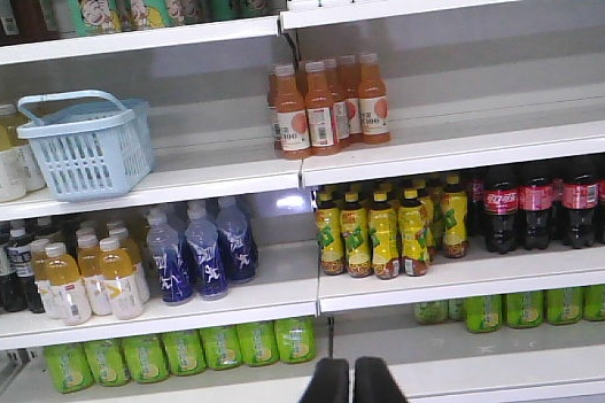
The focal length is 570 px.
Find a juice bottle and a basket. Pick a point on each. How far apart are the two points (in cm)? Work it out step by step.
Juice bottle: pixel (371, 88), depth ≈ 111.4 cm
Basket: pixel (93, 152), depth ≈ 109.6 cm
Gap across the image ≈ 54.7 cm
Depth gap = 111.4 - 109.6 = 1.8 cm
Distance = √(gap across the image² + depth gap²) = √(54.7² + 1.8²) = 54.7 cm
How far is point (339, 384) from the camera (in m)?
0.103
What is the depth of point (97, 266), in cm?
114.8
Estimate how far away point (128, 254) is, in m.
1.156
